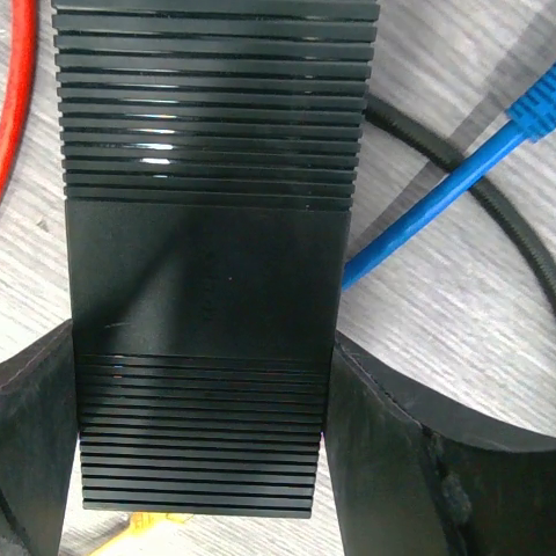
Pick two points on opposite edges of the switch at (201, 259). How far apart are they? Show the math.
Real span ≈ 6.4 cm
Edge pixels: (68, 259), (342, 259)
Span in the image = 342 - 68 = 274 px
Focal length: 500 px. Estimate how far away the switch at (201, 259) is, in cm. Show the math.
Distance from the camera = focal length · real span / span in the image = 500 · 6.4 / 274 = 11.7 cm
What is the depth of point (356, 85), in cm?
10.3
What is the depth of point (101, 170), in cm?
11.2
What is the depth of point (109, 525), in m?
0.202
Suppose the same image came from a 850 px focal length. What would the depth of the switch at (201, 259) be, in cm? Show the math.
Distance from the camera = focal length · real span / span in the image = 850 · 6.4 / 274 = 19.9 cm
